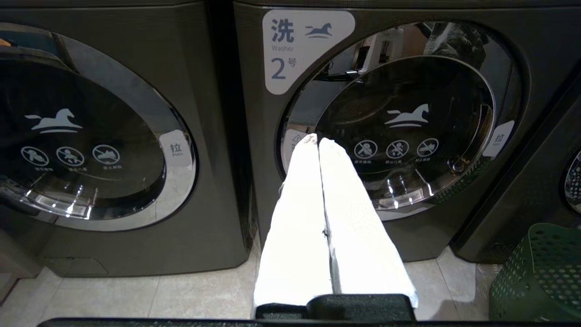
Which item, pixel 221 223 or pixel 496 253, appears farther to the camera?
pixel 496 253

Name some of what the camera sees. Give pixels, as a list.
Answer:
- green laundry basket (535, 272)

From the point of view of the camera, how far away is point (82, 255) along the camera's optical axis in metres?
0.92

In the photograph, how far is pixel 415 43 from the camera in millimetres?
519

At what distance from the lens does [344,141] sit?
0.67 meters

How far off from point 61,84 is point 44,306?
84.6cm

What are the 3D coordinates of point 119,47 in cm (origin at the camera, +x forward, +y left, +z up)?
(49.7, 28.7, 19.7)

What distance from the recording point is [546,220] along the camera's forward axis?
2.899 feet

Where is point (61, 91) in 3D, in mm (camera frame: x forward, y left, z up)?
(554, 429, 138)

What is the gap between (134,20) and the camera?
0.47 m

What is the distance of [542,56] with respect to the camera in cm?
55.2

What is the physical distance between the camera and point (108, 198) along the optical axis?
2.481 feet

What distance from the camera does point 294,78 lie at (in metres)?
0.55

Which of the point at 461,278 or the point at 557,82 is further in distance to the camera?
the point at 461,278

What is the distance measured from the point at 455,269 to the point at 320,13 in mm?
1019

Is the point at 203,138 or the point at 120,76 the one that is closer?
the point at 120,76

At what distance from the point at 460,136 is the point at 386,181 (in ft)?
0.65

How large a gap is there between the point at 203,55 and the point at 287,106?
18.1cm
